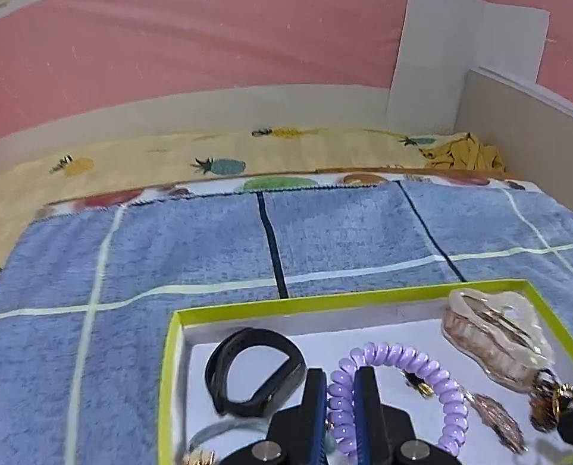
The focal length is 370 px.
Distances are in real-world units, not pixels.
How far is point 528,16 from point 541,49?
0.148 metres

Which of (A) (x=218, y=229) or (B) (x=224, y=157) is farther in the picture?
(B) (x=224, y=157)

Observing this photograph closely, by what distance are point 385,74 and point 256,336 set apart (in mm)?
1253

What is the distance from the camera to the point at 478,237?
361 mm

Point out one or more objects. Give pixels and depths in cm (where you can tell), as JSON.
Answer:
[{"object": "purple coil tie", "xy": [403, 393]}, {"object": "tray", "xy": [168, 381], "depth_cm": 18.8}, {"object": "black band", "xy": [254, 369]}]

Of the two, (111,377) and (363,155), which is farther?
(363,155)

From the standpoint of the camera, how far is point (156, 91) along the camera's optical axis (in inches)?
45.17

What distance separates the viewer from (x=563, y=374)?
0.663 ft

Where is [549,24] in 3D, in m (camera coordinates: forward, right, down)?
(0.816, 0.798, -0.727)

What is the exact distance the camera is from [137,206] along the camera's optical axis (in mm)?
386

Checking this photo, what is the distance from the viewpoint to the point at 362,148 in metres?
1.233

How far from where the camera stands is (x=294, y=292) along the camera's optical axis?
0.285 meters

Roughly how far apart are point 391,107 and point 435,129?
0.220m

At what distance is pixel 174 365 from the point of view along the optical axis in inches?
7.94

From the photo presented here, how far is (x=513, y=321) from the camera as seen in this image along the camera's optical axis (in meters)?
0.217

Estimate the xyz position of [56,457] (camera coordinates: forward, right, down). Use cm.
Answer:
(16.0, -14.8, 12.7)

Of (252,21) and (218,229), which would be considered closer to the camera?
(218,229)

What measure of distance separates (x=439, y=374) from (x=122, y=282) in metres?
0.263
